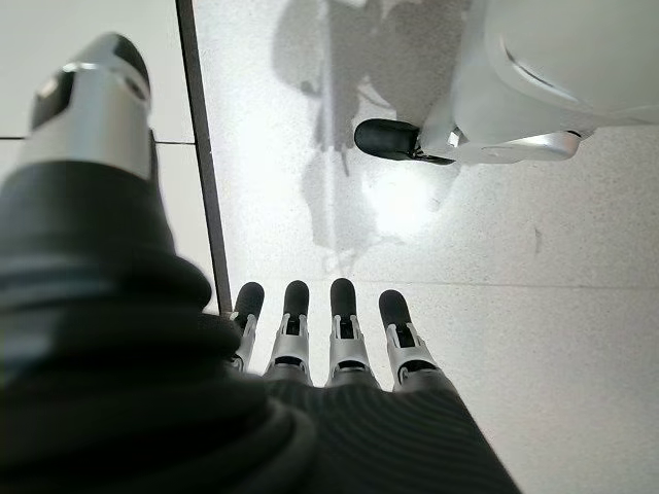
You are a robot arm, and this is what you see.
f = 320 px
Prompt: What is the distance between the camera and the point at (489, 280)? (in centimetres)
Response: 63.1

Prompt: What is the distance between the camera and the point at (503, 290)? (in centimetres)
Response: 63.2

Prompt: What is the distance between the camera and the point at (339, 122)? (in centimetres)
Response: 59.4

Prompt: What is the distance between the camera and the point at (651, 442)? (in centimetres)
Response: 66.3

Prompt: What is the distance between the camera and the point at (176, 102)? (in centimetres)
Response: 51.2

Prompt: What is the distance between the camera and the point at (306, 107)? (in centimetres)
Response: 59.4

